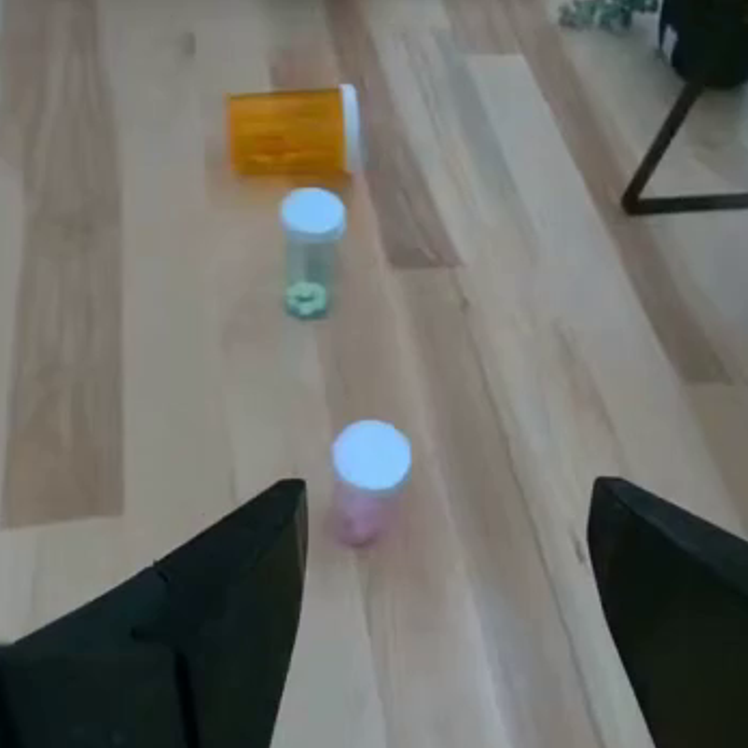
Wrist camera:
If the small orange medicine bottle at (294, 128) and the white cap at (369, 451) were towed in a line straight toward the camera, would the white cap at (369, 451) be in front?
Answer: Yes.
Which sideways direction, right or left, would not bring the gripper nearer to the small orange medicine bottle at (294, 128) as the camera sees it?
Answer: Right.
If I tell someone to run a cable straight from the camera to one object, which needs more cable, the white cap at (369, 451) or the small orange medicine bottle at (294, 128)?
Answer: The small orange medicine bottle.
